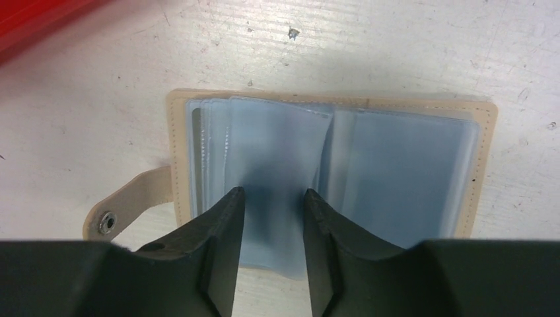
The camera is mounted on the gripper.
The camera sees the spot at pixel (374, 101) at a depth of 14.1 centimetres.
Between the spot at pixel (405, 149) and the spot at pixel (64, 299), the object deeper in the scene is the spot at pixel (405, 149).
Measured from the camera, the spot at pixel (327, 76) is 14.0 centimetres away.
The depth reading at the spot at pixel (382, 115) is 13.9 centimetres.
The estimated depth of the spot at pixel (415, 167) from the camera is 14.5 centimetres.
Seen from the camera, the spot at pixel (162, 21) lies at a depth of 14.0 centimetres.
